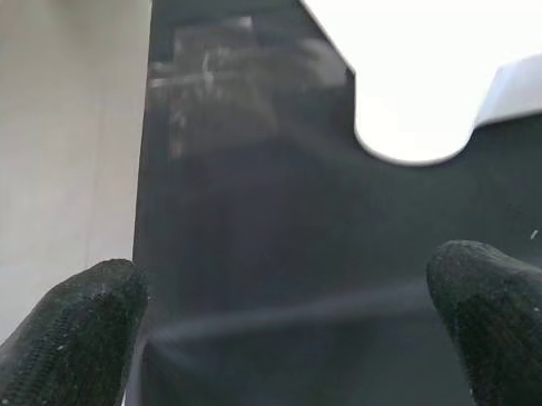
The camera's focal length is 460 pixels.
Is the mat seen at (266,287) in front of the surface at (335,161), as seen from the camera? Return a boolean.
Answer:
True
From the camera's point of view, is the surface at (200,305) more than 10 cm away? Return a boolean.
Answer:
True
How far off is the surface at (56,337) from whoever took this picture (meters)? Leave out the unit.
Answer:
0.066
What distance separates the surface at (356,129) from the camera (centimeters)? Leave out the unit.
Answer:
28.8
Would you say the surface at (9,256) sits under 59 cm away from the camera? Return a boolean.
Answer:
False
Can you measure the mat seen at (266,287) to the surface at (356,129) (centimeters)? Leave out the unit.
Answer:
12.0
